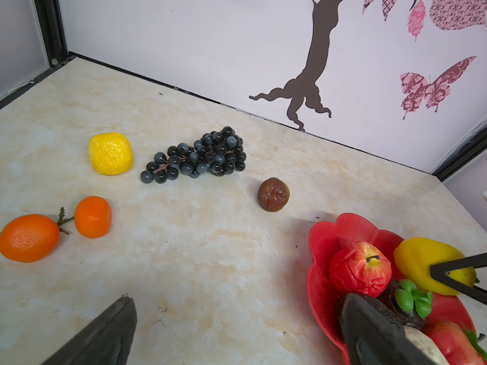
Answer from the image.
<question>If the camera image were accidentally flipped horizontally once, which side of the gripper would the red apple be on, left or right?</question>
<answer>left</answer>
<question>Would a small leftward shift of the gripper, as seen by the wrist camera, take it toward or away from the red apple?</question>
<answer>away from</answer>
